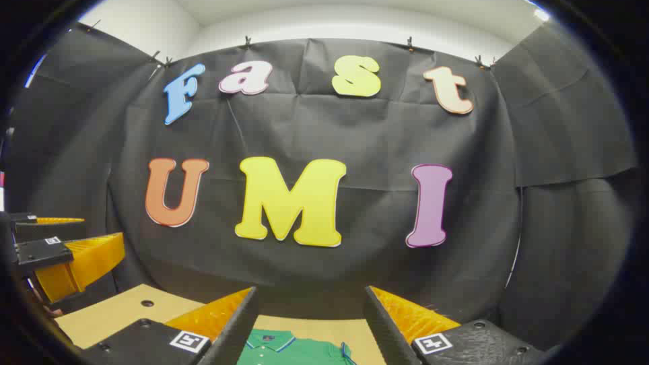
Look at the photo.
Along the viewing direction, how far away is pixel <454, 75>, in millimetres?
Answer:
Maybe 783 mm.
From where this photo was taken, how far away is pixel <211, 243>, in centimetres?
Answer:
I'd say 63.0 cm.
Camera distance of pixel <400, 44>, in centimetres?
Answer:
It's 85.3 cm away.
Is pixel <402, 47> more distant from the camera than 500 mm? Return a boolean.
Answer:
True
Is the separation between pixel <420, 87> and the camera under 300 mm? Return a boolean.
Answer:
False
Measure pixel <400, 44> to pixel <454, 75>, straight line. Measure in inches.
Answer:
Roughly 12.9 in.
